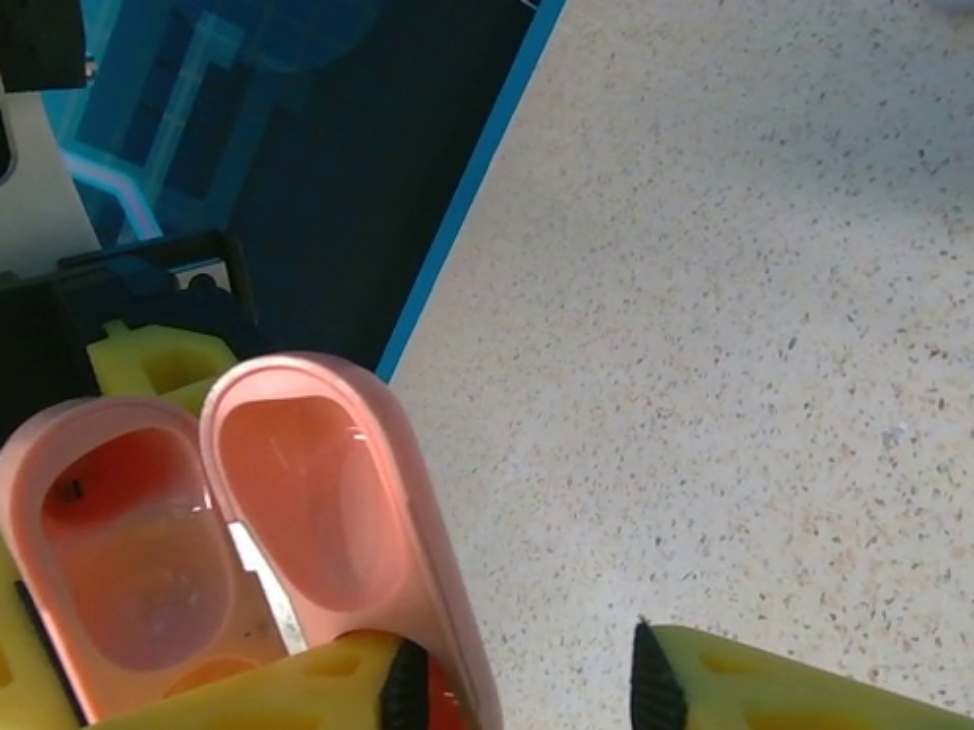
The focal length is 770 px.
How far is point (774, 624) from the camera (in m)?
0.28
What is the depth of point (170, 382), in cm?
12.3
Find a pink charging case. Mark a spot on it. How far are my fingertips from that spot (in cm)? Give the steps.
Where the fingertips would meet: at (527, 662), depth ≈ 9.3 cm
Pink charging case: at (117, 494), depth ≈ 9.4 cm
Forward = object depth - fingertip depth = 9.4 - 9.3 = 0.1 cm
Right of the fingertips ≈ -5.0 cm
Down from the fingertips ≈ -2.0 cm
Straight-line distance = √(forward² + right² + down²) = √(0.1² + (-5.0)² + (-2.0)²) = 5.4 cm
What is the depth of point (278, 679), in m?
0.07
